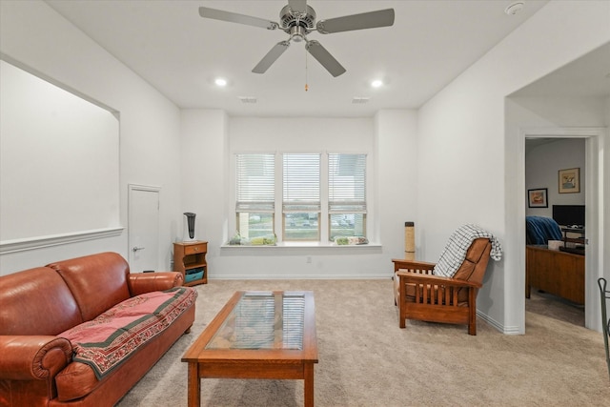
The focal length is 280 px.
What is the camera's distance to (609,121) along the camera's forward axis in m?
2.91

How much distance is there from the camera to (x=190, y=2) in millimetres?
2404

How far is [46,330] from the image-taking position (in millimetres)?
1903

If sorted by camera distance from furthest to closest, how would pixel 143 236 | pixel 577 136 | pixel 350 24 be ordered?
pixel 143 236, pixel 577 136, pixel 350 24

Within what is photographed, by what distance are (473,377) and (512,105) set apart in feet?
8.57

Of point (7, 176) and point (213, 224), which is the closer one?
point (7, 176)

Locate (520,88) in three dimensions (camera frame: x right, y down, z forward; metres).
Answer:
(2.07, -1.10, 2.70)

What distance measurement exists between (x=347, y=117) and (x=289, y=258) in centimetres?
287

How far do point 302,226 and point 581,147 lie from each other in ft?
17.4

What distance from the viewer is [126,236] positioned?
11.4 ft

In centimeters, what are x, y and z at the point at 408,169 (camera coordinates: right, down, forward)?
(185, -61, 504)

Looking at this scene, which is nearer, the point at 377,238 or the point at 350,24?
the point at 350,24

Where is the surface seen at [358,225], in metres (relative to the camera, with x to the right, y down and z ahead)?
(1.05, 0.43, 5.51)

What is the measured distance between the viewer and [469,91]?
347 centimetres

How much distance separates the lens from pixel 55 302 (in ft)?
6.68

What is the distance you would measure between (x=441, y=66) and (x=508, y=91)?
2.97 feet

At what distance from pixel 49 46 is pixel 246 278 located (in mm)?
3917

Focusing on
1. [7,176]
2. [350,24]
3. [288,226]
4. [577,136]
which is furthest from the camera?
[288,226]

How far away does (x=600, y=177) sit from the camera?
2.93 m

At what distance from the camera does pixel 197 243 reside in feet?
15.2

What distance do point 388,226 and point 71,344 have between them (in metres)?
4.45

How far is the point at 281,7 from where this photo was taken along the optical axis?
2484mm

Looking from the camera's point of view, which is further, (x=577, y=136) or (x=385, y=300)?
(x=385, y=300)
